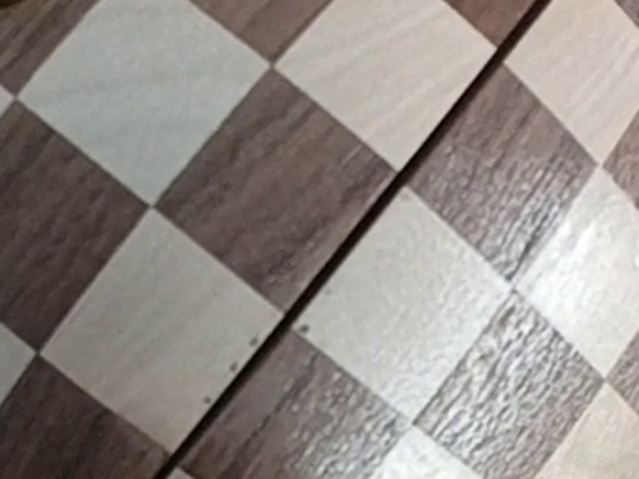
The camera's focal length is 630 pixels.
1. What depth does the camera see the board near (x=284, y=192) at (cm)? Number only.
10
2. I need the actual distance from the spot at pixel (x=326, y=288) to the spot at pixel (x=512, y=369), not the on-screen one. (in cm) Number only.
4
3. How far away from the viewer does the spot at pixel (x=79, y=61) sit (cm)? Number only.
10
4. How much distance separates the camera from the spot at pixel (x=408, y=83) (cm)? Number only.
11
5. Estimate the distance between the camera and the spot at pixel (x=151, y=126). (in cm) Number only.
10
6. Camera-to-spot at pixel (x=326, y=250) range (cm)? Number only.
10
